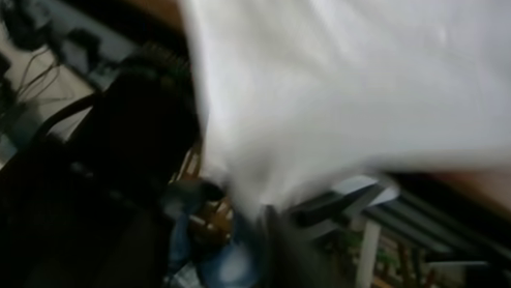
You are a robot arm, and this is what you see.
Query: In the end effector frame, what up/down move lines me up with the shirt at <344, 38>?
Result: 3.3 cm up
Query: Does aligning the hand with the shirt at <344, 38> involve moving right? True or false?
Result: True
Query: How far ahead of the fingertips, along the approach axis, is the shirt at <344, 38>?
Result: 7.2 cm
